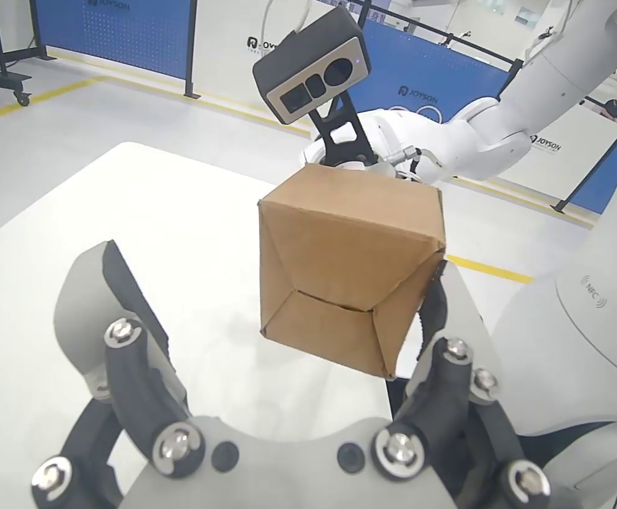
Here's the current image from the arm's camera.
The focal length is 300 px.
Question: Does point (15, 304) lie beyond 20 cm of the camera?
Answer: yes

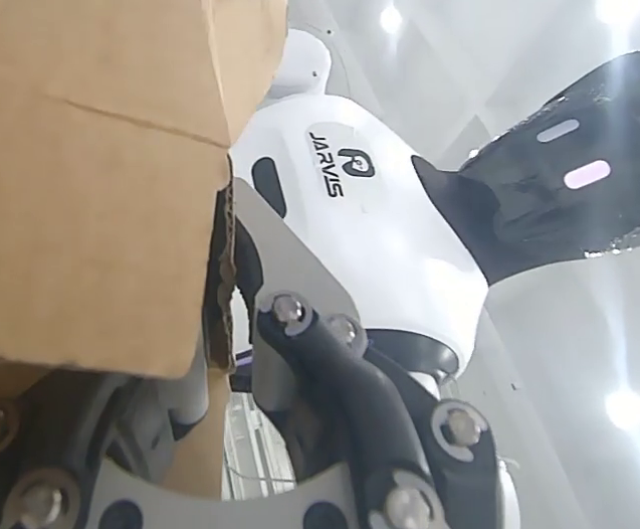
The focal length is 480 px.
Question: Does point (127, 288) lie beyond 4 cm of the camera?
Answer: yes

